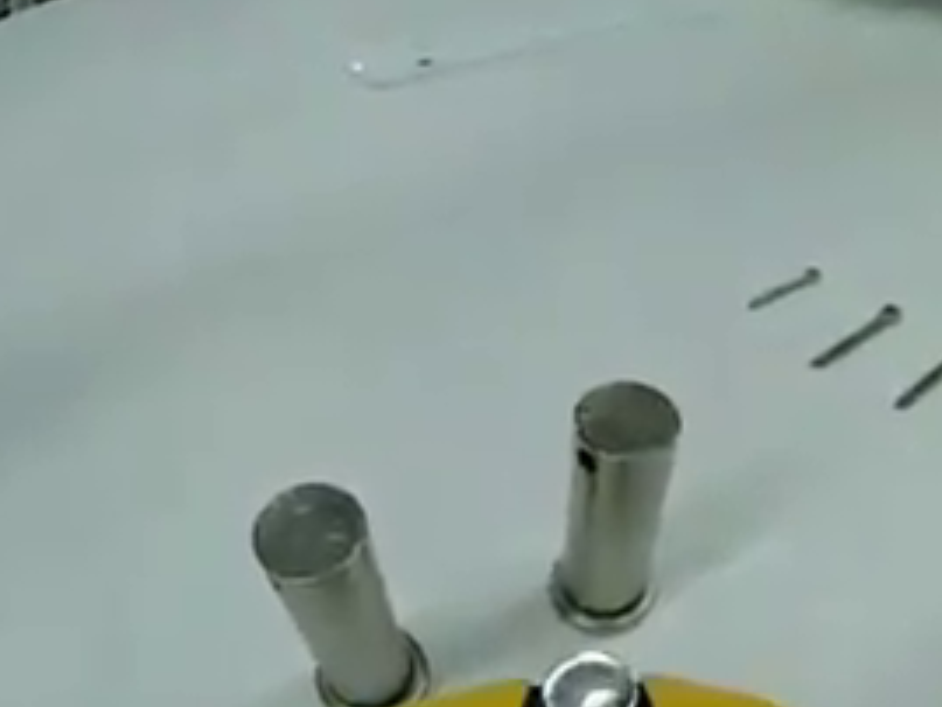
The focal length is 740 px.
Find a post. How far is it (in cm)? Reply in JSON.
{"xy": [628, 421], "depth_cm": 13.6}
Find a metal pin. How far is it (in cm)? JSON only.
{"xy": [884, 323], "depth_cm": 26.5}
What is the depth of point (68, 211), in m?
0.30
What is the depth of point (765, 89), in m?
0.43
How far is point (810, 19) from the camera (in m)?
0.57
